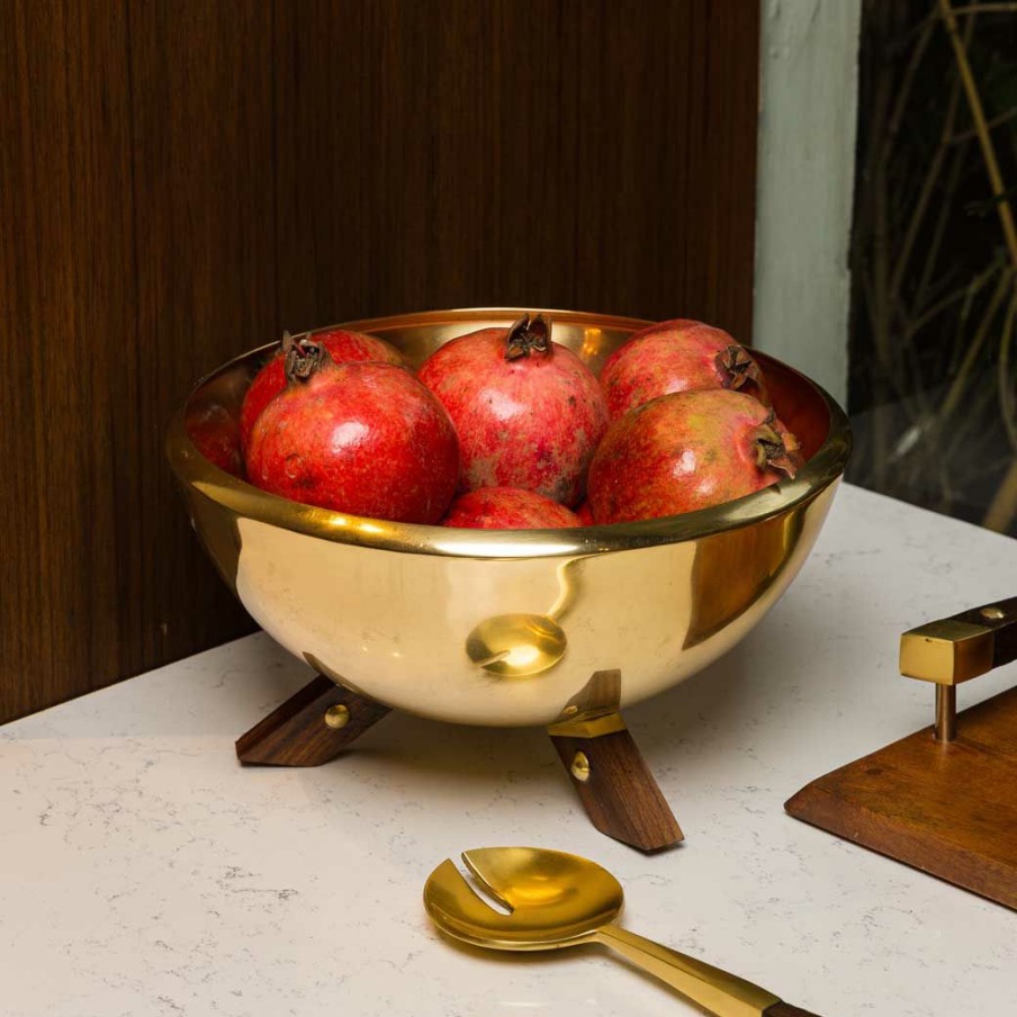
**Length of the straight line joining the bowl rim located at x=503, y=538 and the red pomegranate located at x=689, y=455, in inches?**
About 4.5 in

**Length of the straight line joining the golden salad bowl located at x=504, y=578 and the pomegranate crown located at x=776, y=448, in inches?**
About 5.8 in

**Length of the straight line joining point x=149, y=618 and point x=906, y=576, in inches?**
About 16.0 in

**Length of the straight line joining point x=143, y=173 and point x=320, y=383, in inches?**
About 6.6 in

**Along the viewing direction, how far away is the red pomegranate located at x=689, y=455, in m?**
About 0.982 m

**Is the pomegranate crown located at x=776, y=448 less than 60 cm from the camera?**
No

